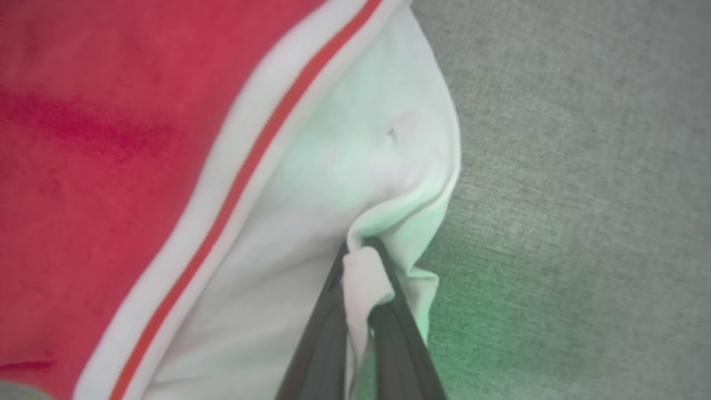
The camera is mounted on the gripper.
Q1. How far into the scene is the point at (244,75), counting from the camera? (in centimeters)
A1. 7.8 centimetres

Q2. Estimate depth: the garment at pixel (83,167). (in centimeters)
If it isn't there, say N/A.
A2. 8.2 centimetres

Q3. Is it more than 3.8 centimetres from the camera to the white panel at pixel (345,155)? Reply YES or NO. If it isn't there, say N/A.
A3. YES

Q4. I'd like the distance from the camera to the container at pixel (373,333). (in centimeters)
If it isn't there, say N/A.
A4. N/A

